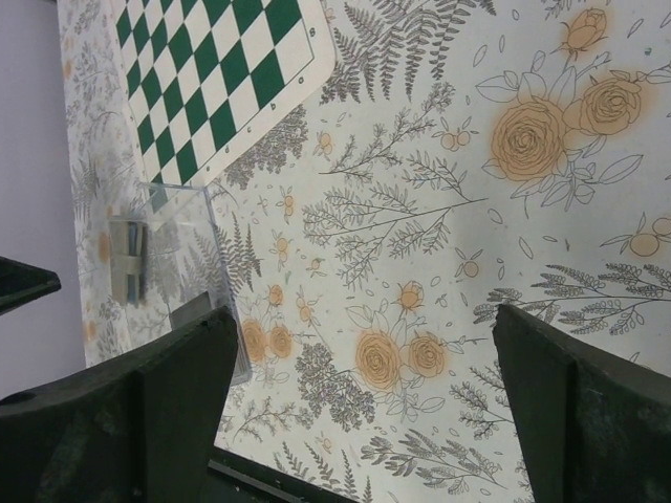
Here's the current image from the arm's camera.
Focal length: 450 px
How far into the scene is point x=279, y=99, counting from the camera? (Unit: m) 0.37 m
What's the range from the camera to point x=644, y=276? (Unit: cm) 20 cm
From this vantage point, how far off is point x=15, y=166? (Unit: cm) 78 cm
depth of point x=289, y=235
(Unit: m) 0.37 m
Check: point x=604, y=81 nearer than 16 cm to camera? nope
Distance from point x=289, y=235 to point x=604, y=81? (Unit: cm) 24 cm
